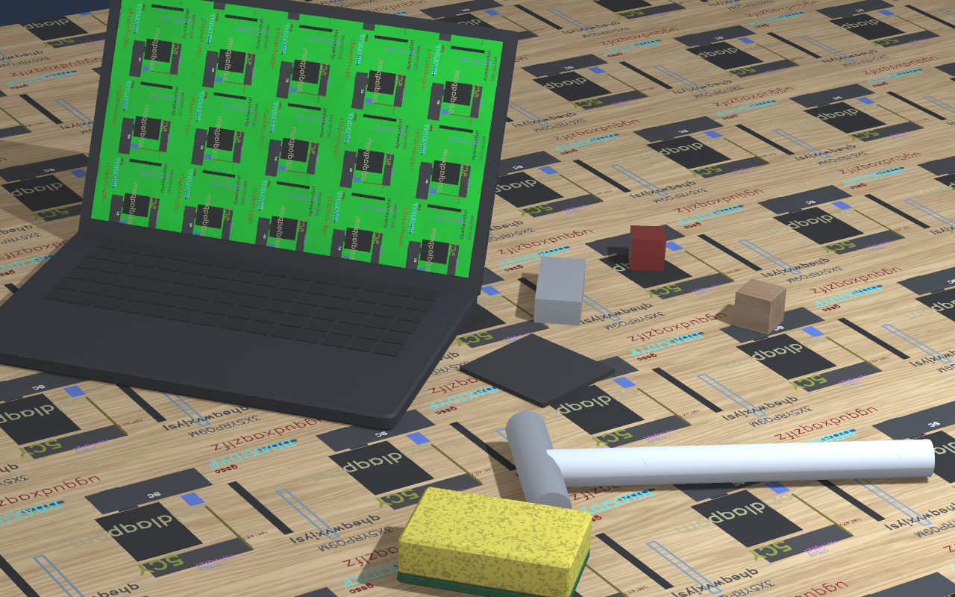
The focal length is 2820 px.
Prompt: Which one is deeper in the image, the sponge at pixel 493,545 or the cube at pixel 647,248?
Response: the cube

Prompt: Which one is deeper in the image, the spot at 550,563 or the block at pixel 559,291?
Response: the block at pixel 559,291

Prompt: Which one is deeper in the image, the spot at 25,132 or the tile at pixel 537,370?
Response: the spot at 25,132

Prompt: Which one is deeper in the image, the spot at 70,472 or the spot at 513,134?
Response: the spot at 513,134

